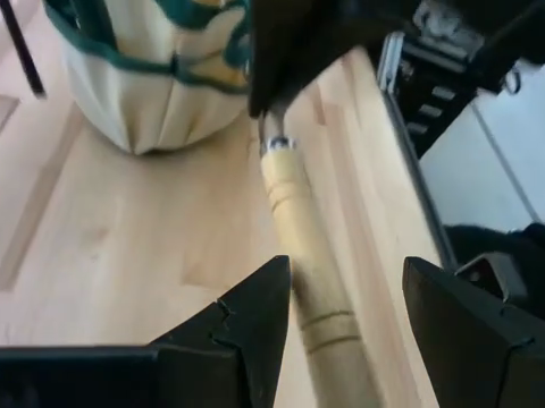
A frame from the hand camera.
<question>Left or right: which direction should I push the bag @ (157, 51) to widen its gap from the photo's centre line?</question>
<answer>Left</answer>
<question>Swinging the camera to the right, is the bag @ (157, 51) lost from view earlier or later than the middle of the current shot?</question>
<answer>Earlier</answer>
